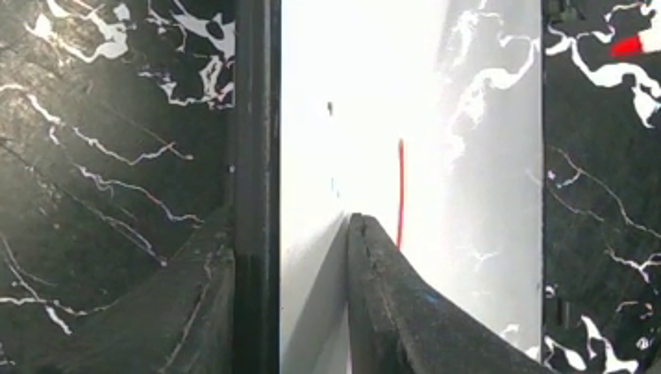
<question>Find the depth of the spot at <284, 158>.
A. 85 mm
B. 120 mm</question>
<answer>B</answer>
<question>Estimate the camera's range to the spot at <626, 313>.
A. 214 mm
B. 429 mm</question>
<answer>B</answer>
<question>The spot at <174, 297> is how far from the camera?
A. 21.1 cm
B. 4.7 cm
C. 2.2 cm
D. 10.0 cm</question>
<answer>D</answer>
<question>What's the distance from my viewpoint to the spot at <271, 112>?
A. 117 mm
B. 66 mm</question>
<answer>A</answer>
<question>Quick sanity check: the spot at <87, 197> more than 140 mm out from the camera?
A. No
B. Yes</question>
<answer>B</answer>
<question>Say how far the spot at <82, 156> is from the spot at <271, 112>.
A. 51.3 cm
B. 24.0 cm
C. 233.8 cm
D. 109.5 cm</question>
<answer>B</answer>
